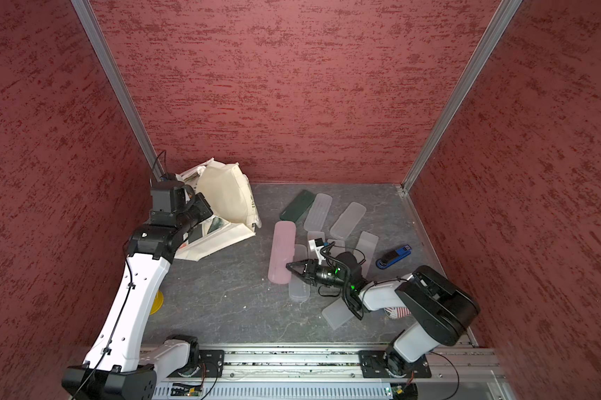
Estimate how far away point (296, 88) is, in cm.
89.4
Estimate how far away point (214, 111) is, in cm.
96.6
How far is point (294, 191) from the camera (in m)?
1.207
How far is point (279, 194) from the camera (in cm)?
120.0
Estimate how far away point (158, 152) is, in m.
1.127
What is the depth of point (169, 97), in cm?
92.9
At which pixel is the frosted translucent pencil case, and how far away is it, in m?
(346, 223), 1.084 m
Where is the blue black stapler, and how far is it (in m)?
(403, 251), 0.964 m
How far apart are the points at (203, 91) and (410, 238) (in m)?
0.989
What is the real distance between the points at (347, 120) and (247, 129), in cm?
39.8
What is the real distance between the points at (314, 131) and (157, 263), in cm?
79.7
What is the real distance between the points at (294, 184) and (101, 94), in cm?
82.6
